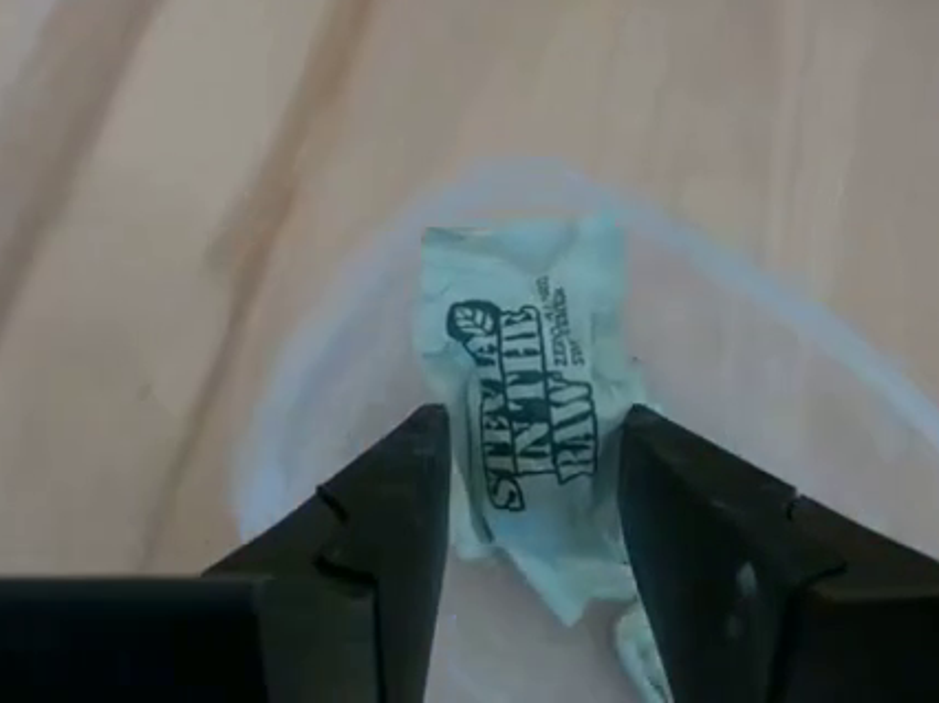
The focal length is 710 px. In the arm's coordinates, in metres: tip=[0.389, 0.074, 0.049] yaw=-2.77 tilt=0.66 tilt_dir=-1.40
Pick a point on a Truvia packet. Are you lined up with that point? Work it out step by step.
Truvia packet: pixel (536, 406)
Going straight down, the gripper lands at: (528, 436)
Offset right in the picture ~ 0.000 m
Offset up in the picture ~ 0.003 m
Picture right, in the arm's axes = (cos(yaw), sin(yaw)) = (cos(-2.77), sin(-2.77)) = (-0.932, -0.363)
Picture up, in the arm's axes = (-sin(yaw), cos(yaw)) = (0.363, -0.932)
Move = offset right * picture right + offset up * picture up = 0.000 * (-0.932, -0.363) + 0.003 * (0.363, -0.932) = (0.001, -0.003) m
New position = tip + move = (0.389, 0.074) + (0.001, -0.003) = (0.390, 0.071) m
Distance to move = sqrt(0.001**2 + (-0.003)**2) = 0.003 m
Lined up (within 0.02 m)? 0.003 < 0.02, so yes
